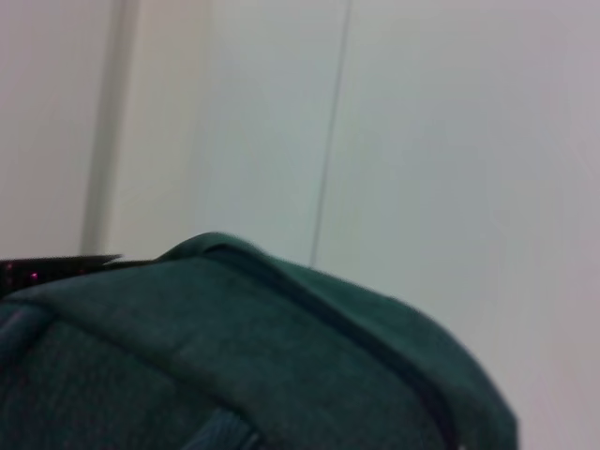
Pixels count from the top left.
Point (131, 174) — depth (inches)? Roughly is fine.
44

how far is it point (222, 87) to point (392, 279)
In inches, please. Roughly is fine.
18

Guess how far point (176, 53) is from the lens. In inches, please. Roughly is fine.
40

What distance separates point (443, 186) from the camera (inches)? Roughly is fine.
22

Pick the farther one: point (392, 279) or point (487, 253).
point (392, 279)

